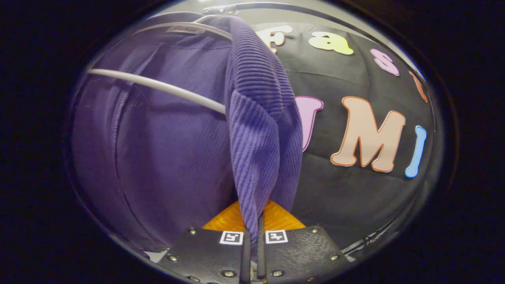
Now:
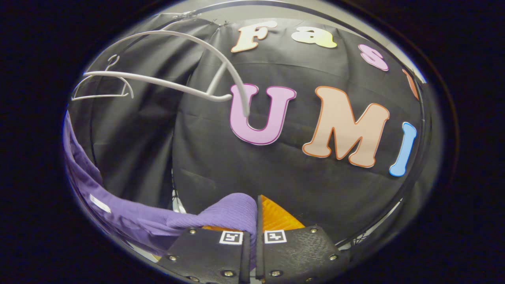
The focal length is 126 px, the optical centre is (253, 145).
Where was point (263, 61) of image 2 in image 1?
[286, 69]
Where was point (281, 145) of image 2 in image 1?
[309, 156]
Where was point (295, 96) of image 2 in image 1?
[322, 106]
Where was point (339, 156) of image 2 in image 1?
[363, 163]
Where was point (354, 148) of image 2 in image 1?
[376, 155]
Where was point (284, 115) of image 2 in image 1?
[312, 126]
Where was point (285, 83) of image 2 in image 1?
[311, 92]
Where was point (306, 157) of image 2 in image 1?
[333, 166]
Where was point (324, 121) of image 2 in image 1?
[350, 131]
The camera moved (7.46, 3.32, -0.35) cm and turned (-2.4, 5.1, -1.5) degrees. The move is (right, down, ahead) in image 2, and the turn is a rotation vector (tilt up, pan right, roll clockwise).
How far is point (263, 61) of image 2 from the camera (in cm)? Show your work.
Match in image 1: (286, 69)
Lens distortion: too large to triangulate
Depth: about 47.5 cm
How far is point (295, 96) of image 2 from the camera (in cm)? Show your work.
Match in image 1: (322, 106)
Lens distortion: too large to triangulate
Depth: about 44.4 cm
